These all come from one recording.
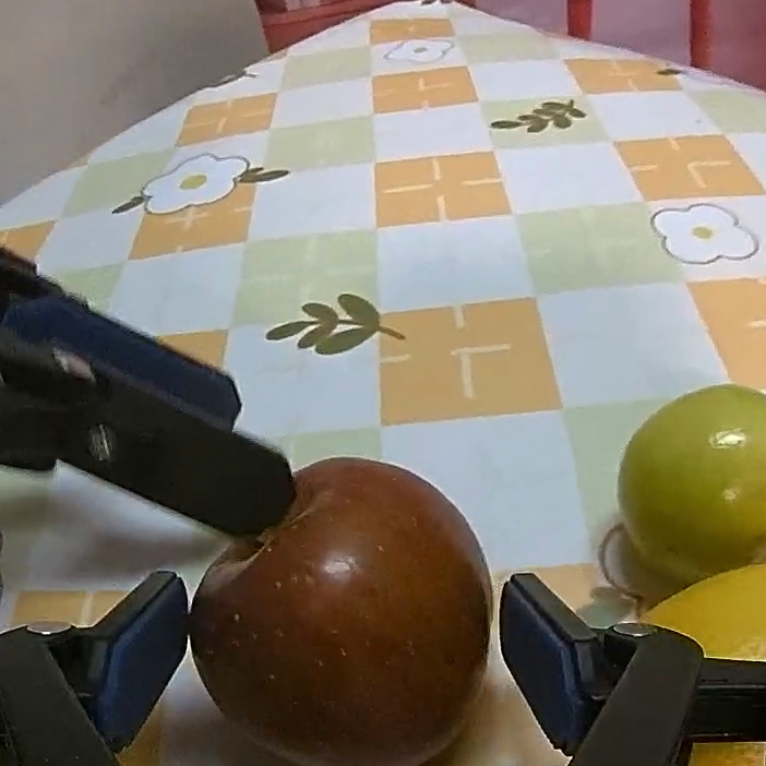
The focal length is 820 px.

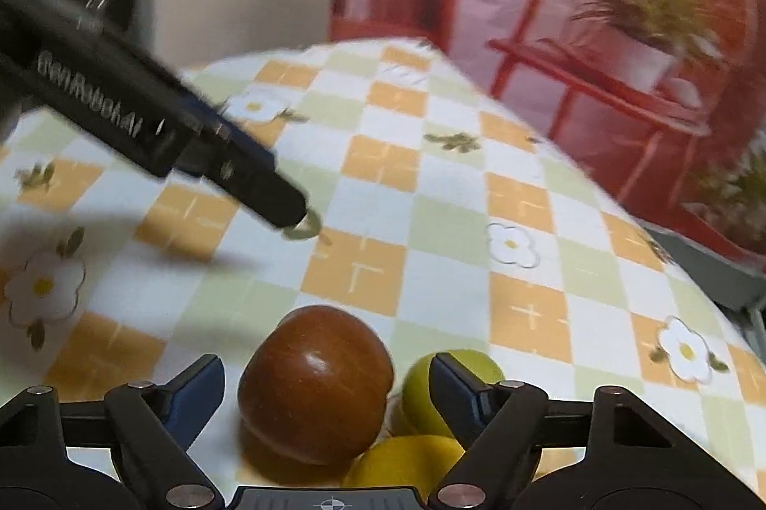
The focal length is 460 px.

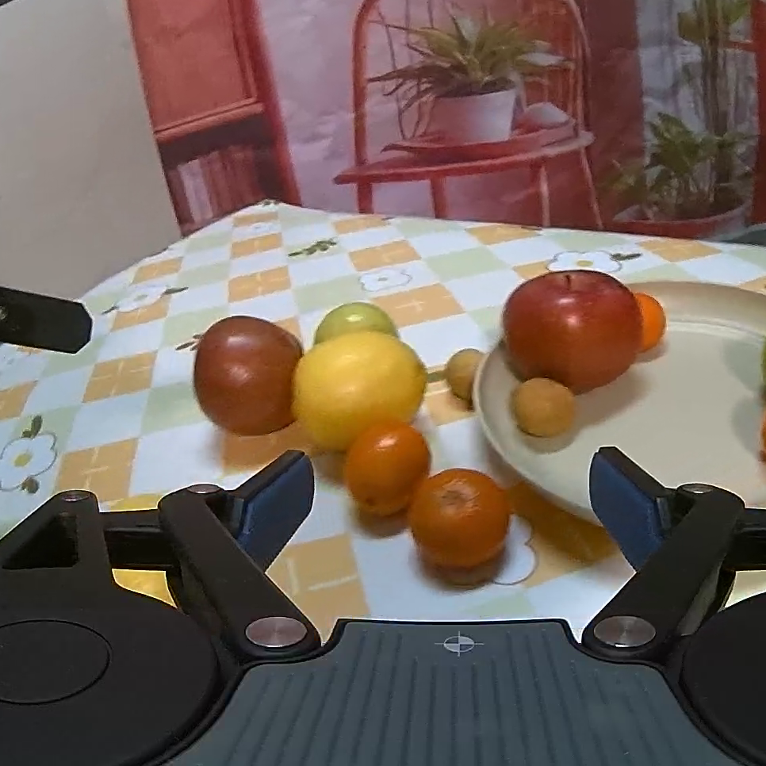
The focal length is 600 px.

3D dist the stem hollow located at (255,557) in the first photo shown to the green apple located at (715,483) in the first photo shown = 9.8 cm
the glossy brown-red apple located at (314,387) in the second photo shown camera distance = 15.7 cm
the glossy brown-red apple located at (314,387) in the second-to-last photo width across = 5.6 cm
